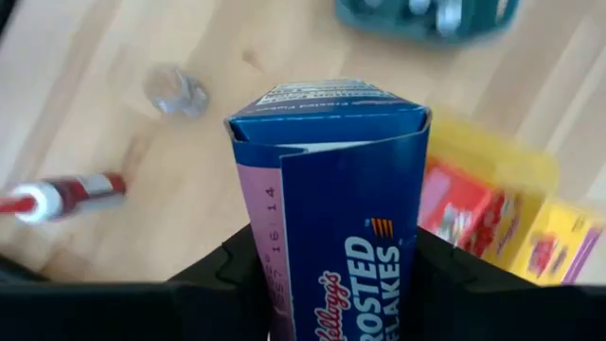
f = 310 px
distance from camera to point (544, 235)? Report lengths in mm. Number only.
188
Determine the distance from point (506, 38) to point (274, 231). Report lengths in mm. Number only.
351
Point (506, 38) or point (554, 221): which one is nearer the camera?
point (554, 221)
